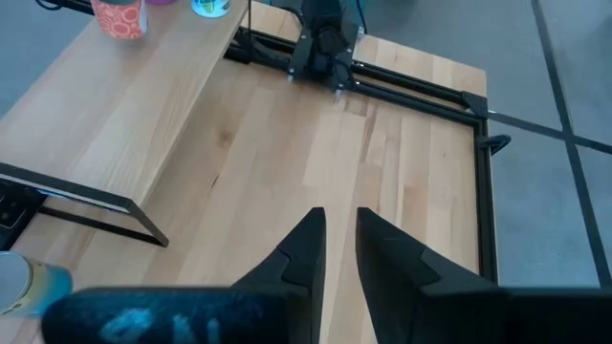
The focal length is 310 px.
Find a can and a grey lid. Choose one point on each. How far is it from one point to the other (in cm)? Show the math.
Can: pixel (34, 282), depth ≈ 35.6 cm
Grey lid: pixel (20, 266), depth ≈ 34.8 cm
Gap across the image ≈ 2.3 cm
Depth gap = 35.6 - 34.8 = 0.8 cm
Total distance = √(gap across the image² + depth gap²) = √(2.3² + 0.8²) = 2.4 cm
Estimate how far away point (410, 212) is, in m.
0.566
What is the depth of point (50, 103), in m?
0.388
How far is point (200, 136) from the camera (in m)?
0.570
